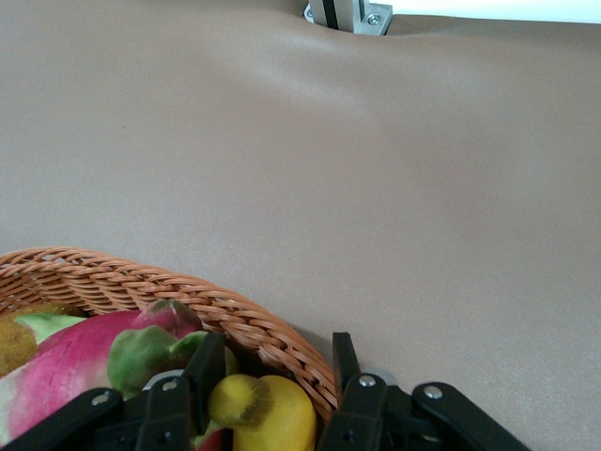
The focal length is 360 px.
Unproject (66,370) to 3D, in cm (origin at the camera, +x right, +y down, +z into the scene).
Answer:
(-10.1, 6.1, 15.3)

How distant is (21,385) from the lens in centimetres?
15.4

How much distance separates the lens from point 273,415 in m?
0.146

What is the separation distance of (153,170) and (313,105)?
0.152m

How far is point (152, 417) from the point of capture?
10.1 centimetres

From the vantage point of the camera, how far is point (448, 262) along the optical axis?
0.771ft

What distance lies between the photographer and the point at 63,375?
15.2cm

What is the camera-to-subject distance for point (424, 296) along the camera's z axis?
231 mm

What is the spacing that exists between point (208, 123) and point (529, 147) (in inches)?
10.11

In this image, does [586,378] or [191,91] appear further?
[191,91]

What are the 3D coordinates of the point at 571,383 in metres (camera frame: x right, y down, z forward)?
(0.147, 0.086, 0.197)

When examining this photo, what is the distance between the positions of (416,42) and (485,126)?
0.319 feet

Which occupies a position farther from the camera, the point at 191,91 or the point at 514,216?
the point at 191,91

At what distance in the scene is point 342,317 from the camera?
0.782 ft

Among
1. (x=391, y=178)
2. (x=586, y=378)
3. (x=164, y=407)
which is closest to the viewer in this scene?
(x=164, y=407)

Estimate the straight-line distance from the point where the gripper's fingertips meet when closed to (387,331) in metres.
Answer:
0.092

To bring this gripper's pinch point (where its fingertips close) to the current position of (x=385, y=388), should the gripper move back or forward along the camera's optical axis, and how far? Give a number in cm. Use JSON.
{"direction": "back", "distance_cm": 5.2}

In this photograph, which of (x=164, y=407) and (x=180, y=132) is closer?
(x=164, y=407)

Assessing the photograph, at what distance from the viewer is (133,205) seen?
31.4 cm

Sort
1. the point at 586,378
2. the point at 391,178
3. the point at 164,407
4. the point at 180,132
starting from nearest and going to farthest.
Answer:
the point at 164,407, the point at 586,378, the point at 391,178, the point at 180,132

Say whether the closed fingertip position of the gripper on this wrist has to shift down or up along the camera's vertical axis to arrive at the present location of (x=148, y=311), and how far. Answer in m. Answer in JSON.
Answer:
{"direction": "up", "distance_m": 0.019}

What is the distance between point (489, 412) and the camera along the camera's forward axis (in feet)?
0.658

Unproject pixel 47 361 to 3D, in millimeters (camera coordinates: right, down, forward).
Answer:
(-113, 59, 159)

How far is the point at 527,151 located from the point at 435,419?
21.5cm

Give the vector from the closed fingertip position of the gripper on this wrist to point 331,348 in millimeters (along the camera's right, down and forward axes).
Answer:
(29, 18, 69)

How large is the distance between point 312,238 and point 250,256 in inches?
1.90

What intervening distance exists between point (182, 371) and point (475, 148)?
235mm
